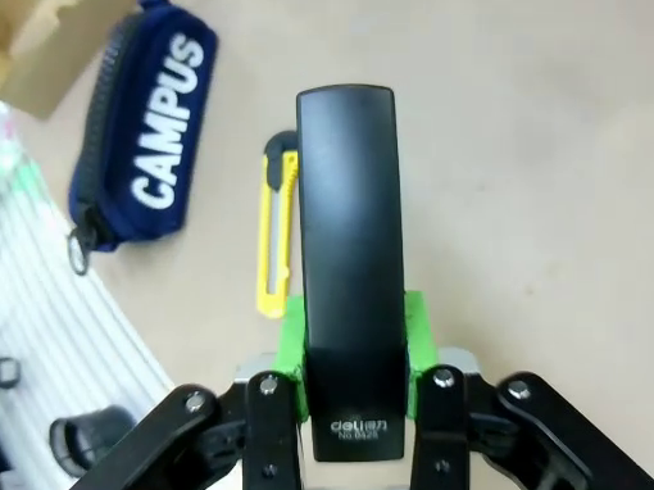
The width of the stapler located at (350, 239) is 26 millimetres.
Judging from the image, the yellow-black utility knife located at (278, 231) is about 146 millimetres long.
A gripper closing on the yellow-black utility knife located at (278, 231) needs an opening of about 26 millimetres.
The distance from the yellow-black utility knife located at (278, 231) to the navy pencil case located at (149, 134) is 137 millimetres.
